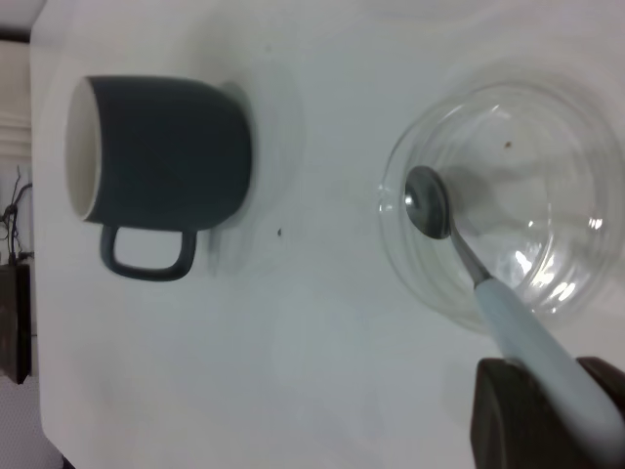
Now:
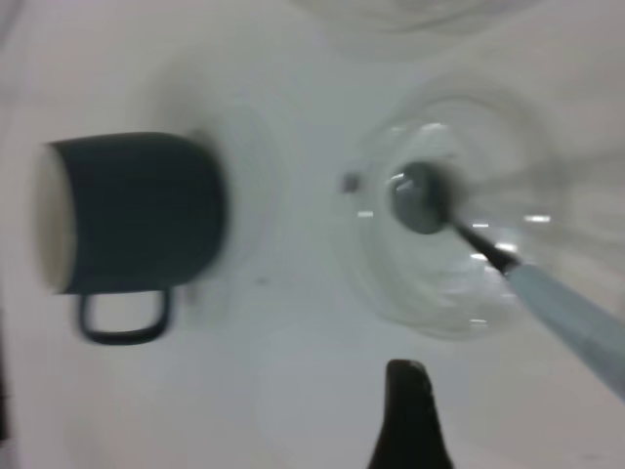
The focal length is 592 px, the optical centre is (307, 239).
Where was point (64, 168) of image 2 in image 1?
[100, 104]
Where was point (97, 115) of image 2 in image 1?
[136, 63]
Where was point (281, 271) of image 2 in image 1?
[298, 222]
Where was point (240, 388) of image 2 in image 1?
[250, 332]
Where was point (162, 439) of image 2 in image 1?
[174, 377]
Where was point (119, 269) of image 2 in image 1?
[144, 206]
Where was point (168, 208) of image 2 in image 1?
[195, 153]
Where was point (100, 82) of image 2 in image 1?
[142, 30]
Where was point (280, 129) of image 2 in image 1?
[309, 83]
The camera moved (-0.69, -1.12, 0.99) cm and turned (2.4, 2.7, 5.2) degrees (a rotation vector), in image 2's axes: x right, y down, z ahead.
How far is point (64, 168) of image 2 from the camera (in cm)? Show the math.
Same point in image 1: (100, 104)
Lens distortion: small
Corrected for the turn = (100, 104) rotated by (-2.4, -2.7, -5.2) degrees = (60, 148)
Disparity in y = 148 - 168 = -20 px
Pixels from centre = 148 - 239 = -91 px
Depth = (focal length · move down - pixels from centre · move ahead) / disparity = (592 · (-1.12) - (-91) · 0.99) / (-20) = (-663.04 - (-90.09)) / (-20) = -572.95 / (-20) = 28.6 cm
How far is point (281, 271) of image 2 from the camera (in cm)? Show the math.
Same point in image 1: (298, 222)
Lens distortion: small
Corrected for the turn = (298, 222) rotated by (-2.4, -2.7, -5.2) degrees = (270, 249)
Disparity in y = 249 - 271 = -22 px
Pixels from centre = 249 - 239 = 10 px
Depth = (focal length · move down - pixels from centre · move ahead) / disparity = (592 · (-1.12) - 10 · 0.99) / (-22) = (-663.04 - 9.9) / (-22) = -672.94 / (-22) = 30.6 cm
